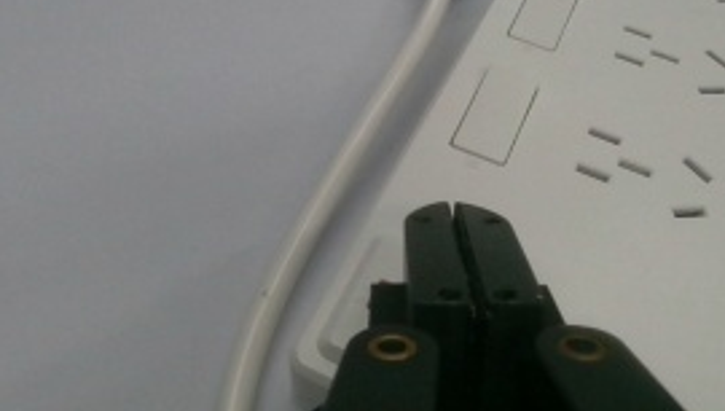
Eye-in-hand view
**How far away from the viewer does the point at <197, 76> sit? Give it in m. Digits only.**
0.176

**Estimate how far from the lens the point at <38, 221> is. Give it in m. Digits only.**
0.146

**distance from camera to the point at <210, 47>? Give it in m. Digits only.**
0.184

**what depth is the point at <151, 224> at
Give it in m. Digits only.**
0.147

**Estimate the distance between the camera and the point at <272, 95>. Give it in m. Digits only.**
0.174

**The point at <718, 167> or the point at <524, 366>: which one is nearer the camera?**
point at <524, 366>

